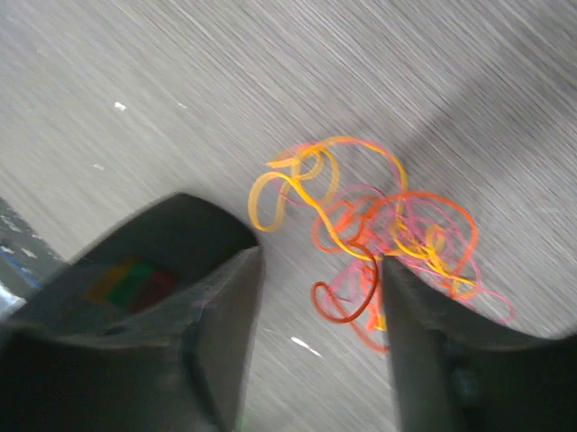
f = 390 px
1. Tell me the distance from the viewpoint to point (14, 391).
4.1 cm
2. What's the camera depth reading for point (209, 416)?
9.2 cm
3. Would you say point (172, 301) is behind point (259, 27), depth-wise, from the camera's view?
No
